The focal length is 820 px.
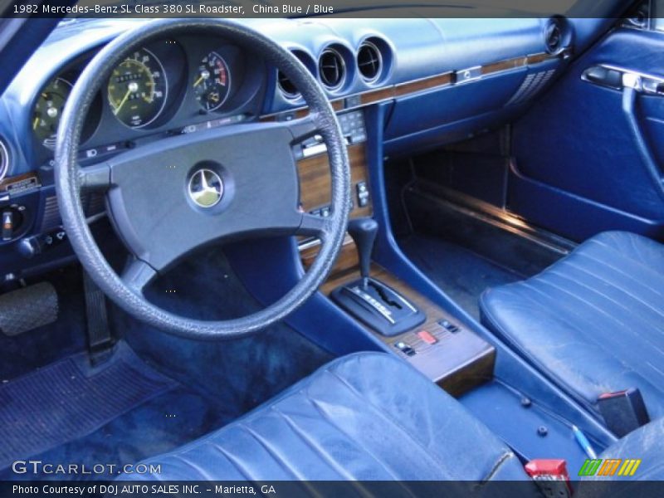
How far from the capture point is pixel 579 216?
9.21 ft

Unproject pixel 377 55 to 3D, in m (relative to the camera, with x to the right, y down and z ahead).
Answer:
(0.12, -0.54, 2.26)

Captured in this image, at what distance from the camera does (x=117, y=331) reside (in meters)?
2.39

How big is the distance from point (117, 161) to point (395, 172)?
6.32ft

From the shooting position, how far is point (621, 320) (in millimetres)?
1912

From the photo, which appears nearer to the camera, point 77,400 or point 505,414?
point 505,414

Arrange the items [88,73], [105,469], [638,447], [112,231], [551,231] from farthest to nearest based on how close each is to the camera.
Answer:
[551,231], [105,469], [112,231], [88,73], [638,447]

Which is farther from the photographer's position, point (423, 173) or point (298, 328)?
point (423, 173)

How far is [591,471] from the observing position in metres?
1.15

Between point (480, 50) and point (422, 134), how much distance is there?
1.13ft

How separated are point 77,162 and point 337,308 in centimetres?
84

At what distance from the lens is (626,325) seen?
74.7 inches

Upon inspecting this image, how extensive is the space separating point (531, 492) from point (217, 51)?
3.56 feet

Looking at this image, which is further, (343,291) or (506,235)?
(506,235)

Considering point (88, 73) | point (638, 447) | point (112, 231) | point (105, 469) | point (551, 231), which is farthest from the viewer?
point (551, 231)

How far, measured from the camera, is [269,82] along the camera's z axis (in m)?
1.84

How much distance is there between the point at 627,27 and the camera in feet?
8.61

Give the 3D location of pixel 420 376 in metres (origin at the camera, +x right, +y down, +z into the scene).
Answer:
(0.18, 0.25, 1.62)

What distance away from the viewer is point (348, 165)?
5.59 feet

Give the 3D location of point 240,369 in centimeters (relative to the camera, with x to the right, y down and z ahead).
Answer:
(-25, 33, 222)

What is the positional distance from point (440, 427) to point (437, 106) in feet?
4.31

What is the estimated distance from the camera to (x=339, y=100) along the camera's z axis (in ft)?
7.11

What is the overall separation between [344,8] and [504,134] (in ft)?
3.17
